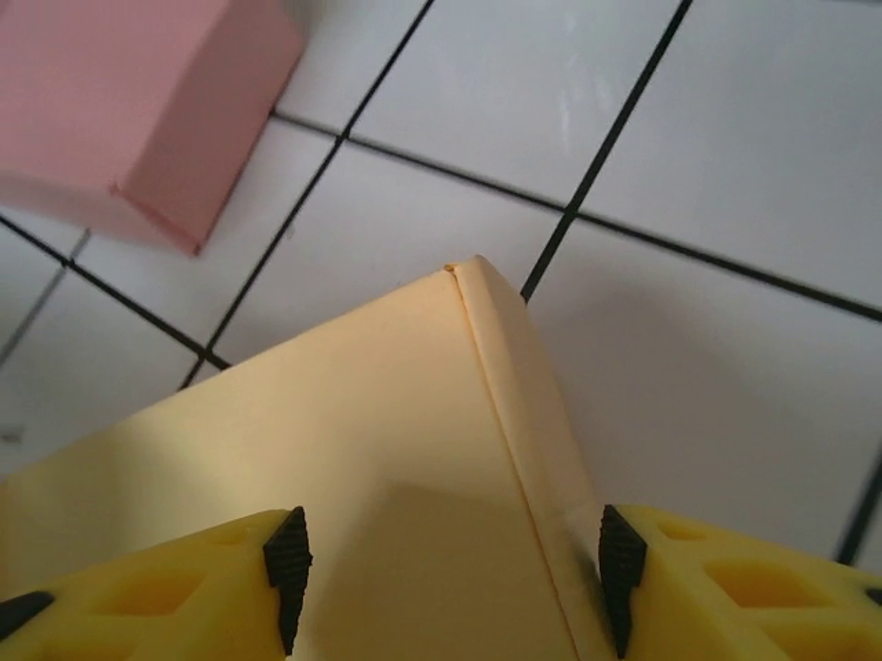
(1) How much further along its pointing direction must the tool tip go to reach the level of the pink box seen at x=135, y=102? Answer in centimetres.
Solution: 14.5 cm.
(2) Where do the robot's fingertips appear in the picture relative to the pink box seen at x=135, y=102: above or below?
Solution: Below.
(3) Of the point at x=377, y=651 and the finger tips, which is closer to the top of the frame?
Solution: The finger tips.
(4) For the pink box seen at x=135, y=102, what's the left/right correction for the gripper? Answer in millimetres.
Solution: 113 mm to the left.
